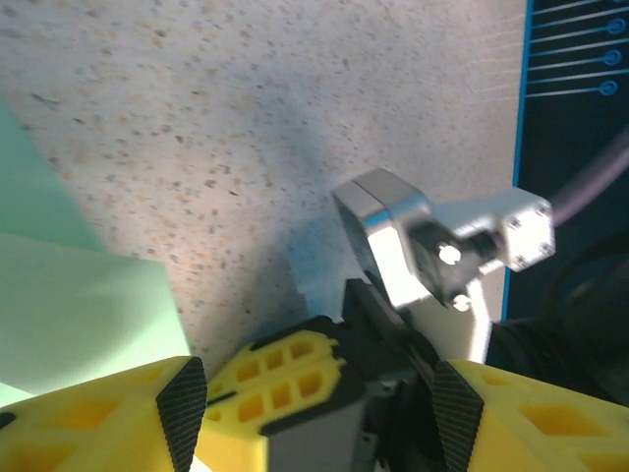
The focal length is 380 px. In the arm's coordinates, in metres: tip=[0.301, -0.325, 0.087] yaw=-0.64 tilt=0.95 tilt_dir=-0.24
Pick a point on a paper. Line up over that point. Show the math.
Paper: at (85, 315)
Going straight down, the gripper lands at: (155, 308)
Offset right in the picture: about -0.023 m
Offset up in the picture: about 0.004 m
Picture right, in the arm's axes = (cos(yaw), sin(yaw)) = (cos(-0.64), sin(-0.64)) = (0.802, -0.597)
Picture up, in the arm's axes = (-sin(yaw), cos(yaw)) = (0.597, 0.802)
Move = offset right * picture right + offset up * picture up = -0.023 * (0.802, -0.597) + 0.004 * (0.597, 0.802) = (-0.016, 0.017) m
Goal = tip + move = (0.301, -0.325) + (-0.016, 0.017) = (0.285, -0.308) m
Distance to move = sqrt((-0.016)^2 + 0.017^2) = 0.023 m
Already lined up (within 0.02 m)? 0.023 >= 0.02, so no
